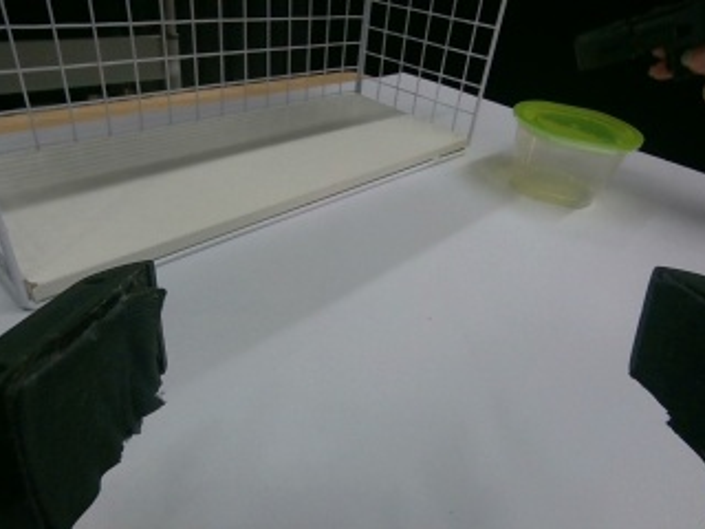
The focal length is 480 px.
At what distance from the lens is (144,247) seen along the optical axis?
25.6 cm

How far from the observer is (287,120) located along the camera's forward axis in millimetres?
445

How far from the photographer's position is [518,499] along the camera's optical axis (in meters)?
0.181

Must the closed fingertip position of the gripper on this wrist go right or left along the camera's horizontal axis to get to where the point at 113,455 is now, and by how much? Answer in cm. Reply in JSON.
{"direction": "left", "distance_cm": 4.8}

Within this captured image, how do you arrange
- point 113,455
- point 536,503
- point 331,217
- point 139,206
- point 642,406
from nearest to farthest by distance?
point 113,455
point 536,503
point 642,406
point 139,206
point 331,217

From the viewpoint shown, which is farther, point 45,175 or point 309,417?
point 45,175

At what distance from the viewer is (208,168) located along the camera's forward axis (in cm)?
34.3

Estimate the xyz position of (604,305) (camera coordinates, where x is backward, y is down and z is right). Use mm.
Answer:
(-294, 25, 156)

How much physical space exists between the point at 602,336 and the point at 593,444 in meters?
0.081

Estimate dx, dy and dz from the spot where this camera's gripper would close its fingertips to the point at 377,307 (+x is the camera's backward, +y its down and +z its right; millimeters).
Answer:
(-152, 17, 4)

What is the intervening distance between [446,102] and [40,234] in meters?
0.484

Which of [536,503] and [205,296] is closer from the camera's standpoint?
[536,503]

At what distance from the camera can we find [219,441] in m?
0.184

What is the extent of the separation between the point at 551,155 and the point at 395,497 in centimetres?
30.1

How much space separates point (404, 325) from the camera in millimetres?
255

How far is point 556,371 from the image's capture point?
0.240 m

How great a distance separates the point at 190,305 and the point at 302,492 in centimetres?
11.7

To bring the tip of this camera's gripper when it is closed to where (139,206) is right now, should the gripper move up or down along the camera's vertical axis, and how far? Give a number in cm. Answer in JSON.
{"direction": "up", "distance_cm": 4.2}

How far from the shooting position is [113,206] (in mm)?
285

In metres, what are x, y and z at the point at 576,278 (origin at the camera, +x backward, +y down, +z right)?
(-0.313, 0.009, 0.147)

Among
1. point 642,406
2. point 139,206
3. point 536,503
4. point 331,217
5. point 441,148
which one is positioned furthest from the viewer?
point 441,148

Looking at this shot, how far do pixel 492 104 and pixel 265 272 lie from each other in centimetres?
48.4

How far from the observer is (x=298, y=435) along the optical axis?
0.191 metres

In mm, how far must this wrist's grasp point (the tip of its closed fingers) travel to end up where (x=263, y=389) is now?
117

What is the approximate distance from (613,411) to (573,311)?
74mm

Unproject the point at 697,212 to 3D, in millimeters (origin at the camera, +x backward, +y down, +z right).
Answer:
(-429, -47, 312)

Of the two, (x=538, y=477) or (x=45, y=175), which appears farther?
(x=45, y=175)
